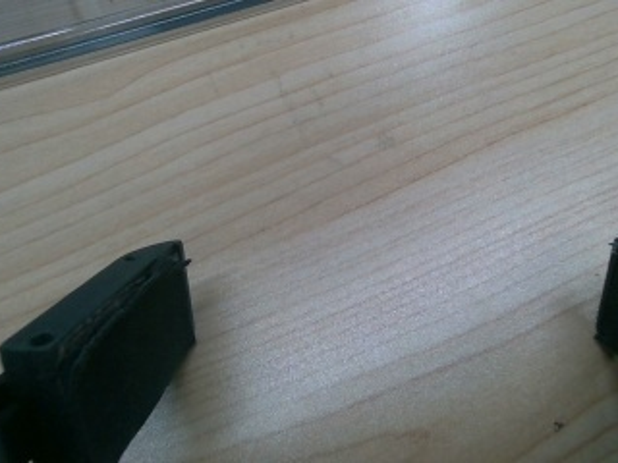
Can you tell how far the spot at (x=311, y=290) is from the camera?
103 mm.

How far is the spot at (x=47, y=435) from where the picture was taken?
59 mm.

The spot at (x=68, y=218) farther than the spot at (x=617, y=299) by?
45 mm.

The spot at (x=302, y=292) and the spot at (x=603, y=39): which of them is farther from the lens?
The spot at (x=603, y=39).

Checking: how far is the spot at (x=337, y=325) from my camera right now?
99 mm.

How far is it from the spot at (x=603, y=39) over to the spot at (x=617, y=299)?
104 mm.

